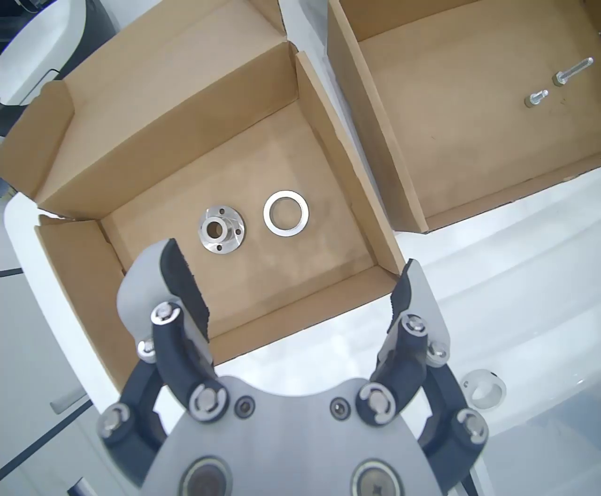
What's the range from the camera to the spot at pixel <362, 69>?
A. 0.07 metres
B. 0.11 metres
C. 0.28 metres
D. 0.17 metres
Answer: D
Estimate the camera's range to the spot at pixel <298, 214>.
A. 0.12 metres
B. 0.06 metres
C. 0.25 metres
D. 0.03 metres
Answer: C
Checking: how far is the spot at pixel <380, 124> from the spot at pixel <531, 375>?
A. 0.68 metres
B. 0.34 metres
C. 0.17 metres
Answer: B
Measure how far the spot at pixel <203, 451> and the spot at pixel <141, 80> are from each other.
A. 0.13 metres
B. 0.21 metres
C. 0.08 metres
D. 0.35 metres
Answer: D
